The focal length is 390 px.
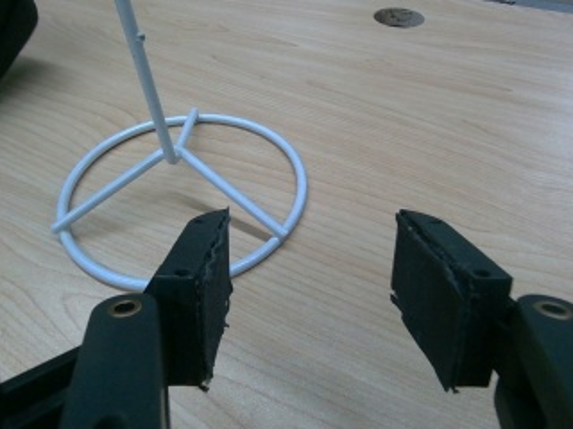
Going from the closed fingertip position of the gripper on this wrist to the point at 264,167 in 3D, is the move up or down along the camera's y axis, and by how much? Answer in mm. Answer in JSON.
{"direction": "up", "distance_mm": 37}

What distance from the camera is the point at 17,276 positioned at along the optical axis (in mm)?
179

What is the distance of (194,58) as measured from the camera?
324 millimetres

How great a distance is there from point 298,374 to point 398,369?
0.039 metres

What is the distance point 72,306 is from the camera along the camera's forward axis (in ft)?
0.553

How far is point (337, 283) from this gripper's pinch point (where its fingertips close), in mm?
71

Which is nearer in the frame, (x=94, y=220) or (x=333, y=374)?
(x=333, y=374)

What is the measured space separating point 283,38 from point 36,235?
26.1 cm

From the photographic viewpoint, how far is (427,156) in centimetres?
23.8

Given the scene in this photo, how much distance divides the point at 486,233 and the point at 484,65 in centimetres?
18.6

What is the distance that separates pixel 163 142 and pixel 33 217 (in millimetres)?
89

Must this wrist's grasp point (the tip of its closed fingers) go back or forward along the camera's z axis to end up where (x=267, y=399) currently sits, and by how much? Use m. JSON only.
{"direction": "forward", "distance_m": 0.031}

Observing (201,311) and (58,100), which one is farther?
(58,100)

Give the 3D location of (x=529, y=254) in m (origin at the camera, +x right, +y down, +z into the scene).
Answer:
(0.117, 0.019, 0.189)

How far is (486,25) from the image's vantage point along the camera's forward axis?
0.368 metres

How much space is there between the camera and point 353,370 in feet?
0.495

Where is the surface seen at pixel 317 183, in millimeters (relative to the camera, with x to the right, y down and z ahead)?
(18, -18, 222)

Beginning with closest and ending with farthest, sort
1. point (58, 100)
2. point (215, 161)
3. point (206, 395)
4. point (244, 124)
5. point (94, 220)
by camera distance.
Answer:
point (206, 395) < point (94, 220) < point (215, 161) < point (244, 124) < point (58, 100)

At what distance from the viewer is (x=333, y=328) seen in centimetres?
16.3

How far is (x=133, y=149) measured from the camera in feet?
0.795

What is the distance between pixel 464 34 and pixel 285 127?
8.51 inches

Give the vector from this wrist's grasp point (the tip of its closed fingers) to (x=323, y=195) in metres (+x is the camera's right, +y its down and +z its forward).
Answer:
(0.014, -0.019, 0.102)

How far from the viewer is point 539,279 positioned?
0.179 m

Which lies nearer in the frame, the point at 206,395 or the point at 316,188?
the point at 206,395

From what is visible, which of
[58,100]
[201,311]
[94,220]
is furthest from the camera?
[58,100]

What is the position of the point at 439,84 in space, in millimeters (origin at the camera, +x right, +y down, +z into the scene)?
(115, -98, 295)

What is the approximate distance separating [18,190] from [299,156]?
0.539 ft
